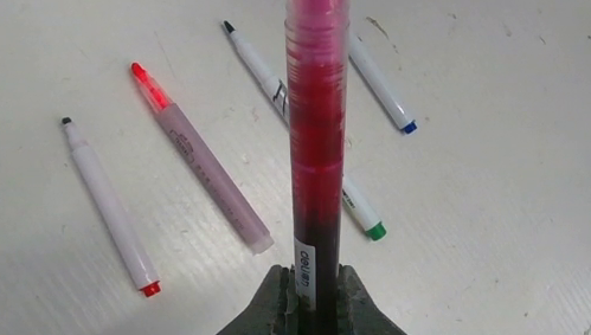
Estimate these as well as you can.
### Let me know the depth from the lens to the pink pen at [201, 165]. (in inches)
~9.6 in

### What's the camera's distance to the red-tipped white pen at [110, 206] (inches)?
~9.0 in

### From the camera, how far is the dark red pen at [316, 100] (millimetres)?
~84 mm

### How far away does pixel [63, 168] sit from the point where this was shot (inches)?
~9.1 in

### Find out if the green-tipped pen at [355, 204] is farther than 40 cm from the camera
no

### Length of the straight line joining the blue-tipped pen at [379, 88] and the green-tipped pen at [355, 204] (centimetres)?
~6.8 cm

